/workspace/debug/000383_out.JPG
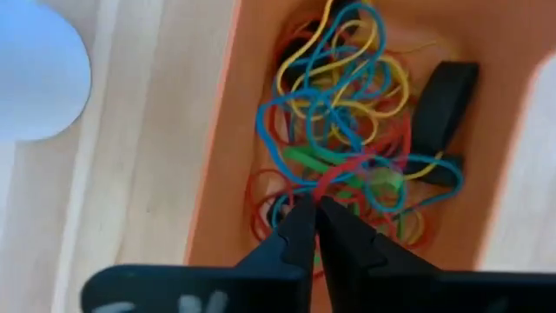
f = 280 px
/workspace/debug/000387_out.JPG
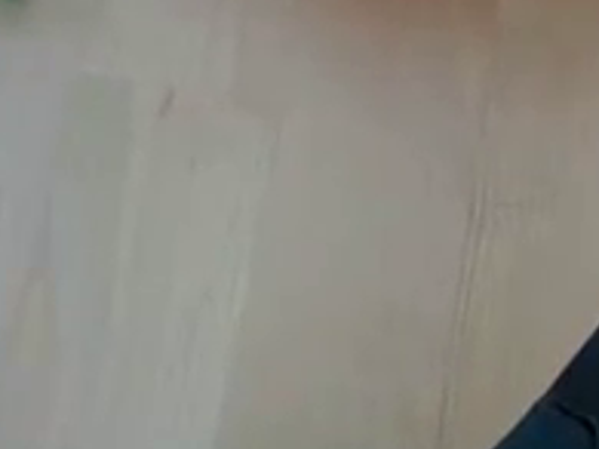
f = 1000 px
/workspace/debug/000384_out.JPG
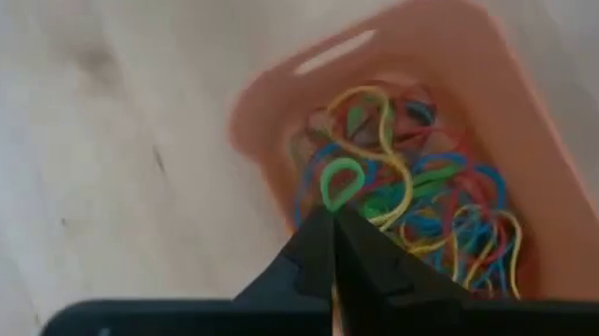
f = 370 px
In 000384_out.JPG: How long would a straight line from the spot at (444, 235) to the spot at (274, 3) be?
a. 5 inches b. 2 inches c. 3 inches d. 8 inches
d. 8 inches
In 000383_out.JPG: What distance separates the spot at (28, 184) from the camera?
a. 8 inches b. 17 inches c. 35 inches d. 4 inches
a. 8 inches
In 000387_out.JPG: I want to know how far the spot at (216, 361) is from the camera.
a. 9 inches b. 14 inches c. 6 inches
a. 9 inches
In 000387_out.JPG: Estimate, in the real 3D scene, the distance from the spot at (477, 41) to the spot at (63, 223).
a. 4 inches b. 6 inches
a. 4 inches
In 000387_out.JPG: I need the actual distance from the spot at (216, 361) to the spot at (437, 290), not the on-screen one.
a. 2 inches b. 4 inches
a. 2 inches
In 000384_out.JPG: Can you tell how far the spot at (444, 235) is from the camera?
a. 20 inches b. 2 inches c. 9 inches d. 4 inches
c. 9 inches
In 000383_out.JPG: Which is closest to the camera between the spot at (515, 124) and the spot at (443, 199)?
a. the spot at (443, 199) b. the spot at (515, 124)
b. the spot at (515, 124)
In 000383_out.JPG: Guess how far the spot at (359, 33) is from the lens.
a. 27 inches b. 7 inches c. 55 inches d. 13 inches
b. 7 inches
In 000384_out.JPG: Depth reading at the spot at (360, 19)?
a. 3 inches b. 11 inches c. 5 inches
b. 11 inches
